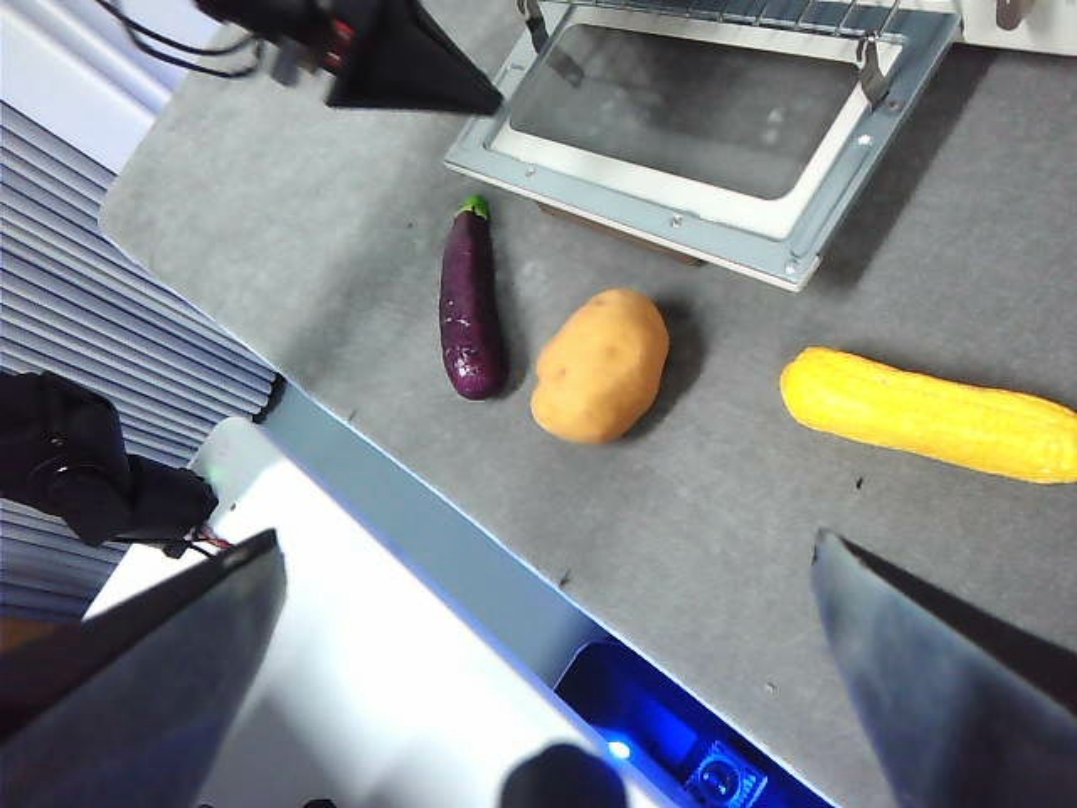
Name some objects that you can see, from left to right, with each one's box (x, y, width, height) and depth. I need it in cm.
purple eggplant: [439, 195, 69, 204]; 46.8 cm
toaster oven: [446, 0, 631, 291]; 47.3 cm
yellow zucchini: [781, 347, 296, 136]; 31.1 cm

